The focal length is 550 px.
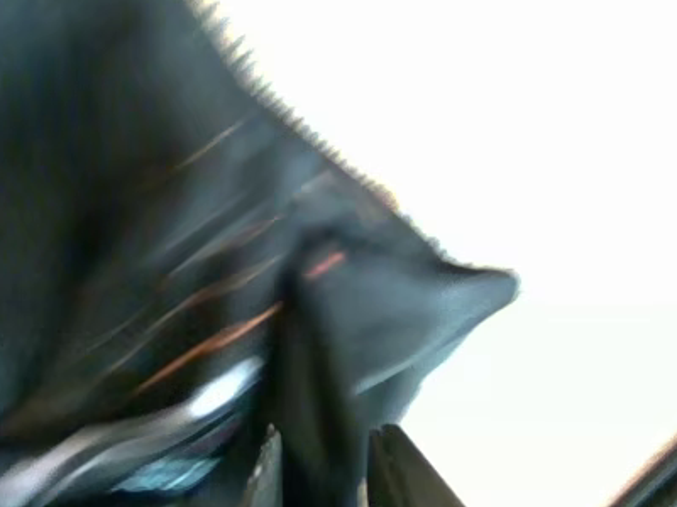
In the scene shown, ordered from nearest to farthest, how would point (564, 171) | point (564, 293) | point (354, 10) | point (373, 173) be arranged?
point (354, 10)
point (373, 173)
point (564, 171)
point (564, 293)

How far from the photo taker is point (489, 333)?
18.7cm

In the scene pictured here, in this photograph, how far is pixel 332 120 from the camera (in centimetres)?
13.5

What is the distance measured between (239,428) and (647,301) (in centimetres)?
15.8

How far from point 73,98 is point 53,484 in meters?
0.107

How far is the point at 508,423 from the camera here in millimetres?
213

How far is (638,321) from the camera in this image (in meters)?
0.214

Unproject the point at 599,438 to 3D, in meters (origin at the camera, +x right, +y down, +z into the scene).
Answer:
(0.113, 0.080, 0.239)

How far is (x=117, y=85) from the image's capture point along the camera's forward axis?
0.391 ft

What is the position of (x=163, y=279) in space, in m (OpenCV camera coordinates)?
(-0.045, 0.007, 0.141)

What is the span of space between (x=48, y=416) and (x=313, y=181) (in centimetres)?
9.6

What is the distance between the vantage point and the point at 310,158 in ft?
0.459

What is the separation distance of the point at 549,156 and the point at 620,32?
0.124ft

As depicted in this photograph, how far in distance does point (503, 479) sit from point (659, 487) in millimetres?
101

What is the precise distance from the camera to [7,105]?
0.373ft

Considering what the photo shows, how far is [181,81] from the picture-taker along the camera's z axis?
123mm

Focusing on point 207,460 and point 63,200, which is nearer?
point 63,200

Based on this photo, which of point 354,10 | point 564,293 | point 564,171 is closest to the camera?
point 354,10

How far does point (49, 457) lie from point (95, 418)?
0.017 meters

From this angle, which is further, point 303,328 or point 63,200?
point 303,328

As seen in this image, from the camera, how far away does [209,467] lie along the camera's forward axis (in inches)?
6.34

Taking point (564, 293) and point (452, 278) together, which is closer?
point (452, 278)

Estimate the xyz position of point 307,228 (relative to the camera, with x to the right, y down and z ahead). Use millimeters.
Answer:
(-9, -7, 149)
